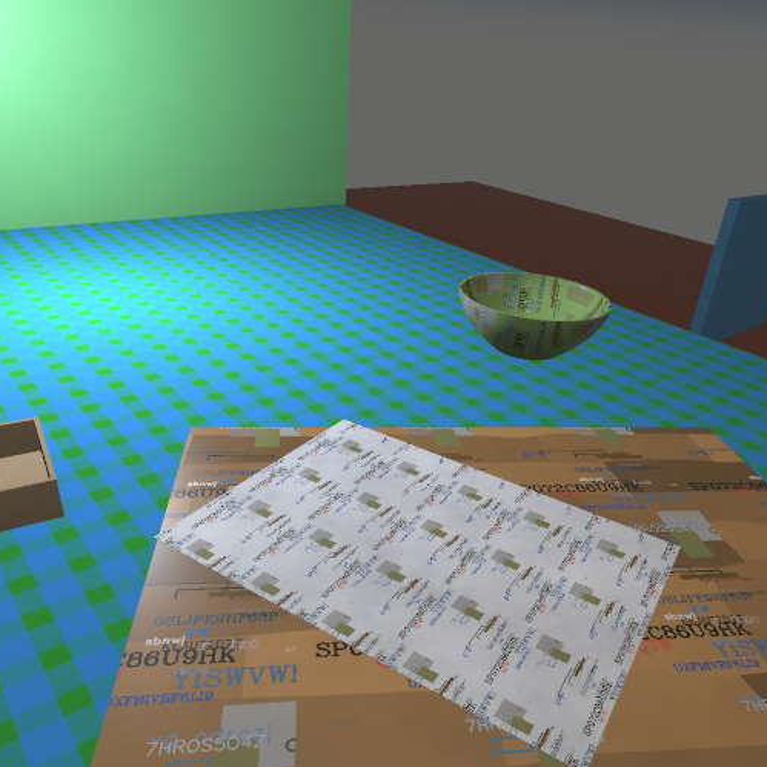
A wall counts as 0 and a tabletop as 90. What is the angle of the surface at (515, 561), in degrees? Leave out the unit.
90
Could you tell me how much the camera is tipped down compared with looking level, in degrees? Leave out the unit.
25
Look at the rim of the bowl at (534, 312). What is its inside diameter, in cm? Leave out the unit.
16.6
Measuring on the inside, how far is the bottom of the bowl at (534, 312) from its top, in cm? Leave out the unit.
5.8
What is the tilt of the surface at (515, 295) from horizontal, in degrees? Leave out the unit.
58
